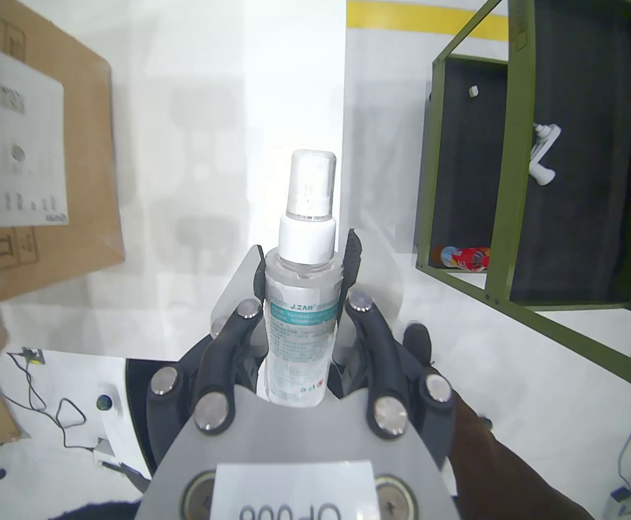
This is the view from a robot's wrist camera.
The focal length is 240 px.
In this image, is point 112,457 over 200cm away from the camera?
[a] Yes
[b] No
b
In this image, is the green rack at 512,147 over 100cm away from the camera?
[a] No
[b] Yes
a
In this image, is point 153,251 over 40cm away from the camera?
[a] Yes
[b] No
b
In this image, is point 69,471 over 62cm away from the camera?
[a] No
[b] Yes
b
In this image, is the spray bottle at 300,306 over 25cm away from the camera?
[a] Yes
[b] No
b
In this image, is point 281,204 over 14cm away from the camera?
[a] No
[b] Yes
b
